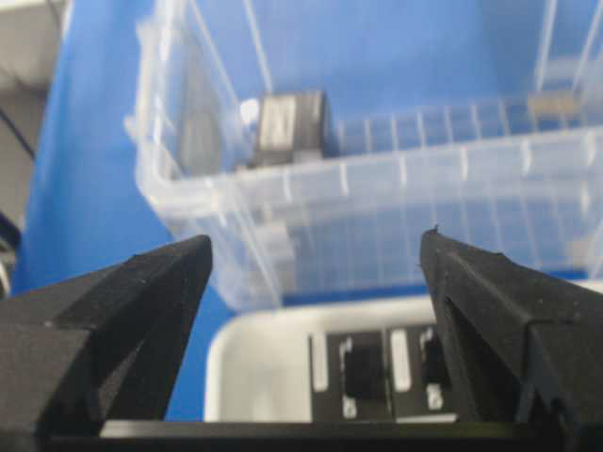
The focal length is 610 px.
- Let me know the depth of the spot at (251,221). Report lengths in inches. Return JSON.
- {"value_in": 14.1}
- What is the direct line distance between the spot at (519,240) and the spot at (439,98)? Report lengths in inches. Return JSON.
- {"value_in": 6.8}
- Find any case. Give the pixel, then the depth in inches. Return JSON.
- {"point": [396, 198], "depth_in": 13.7}
